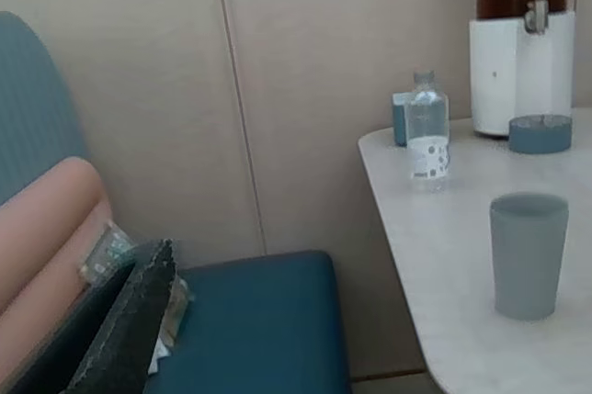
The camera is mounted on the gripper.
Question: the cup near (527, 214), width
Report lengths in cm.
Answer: about 6.6cm

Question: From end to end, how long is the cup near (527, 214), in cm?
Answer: about 13.0cm

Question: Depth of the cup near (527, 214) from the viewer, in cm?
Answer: about 61.0cm

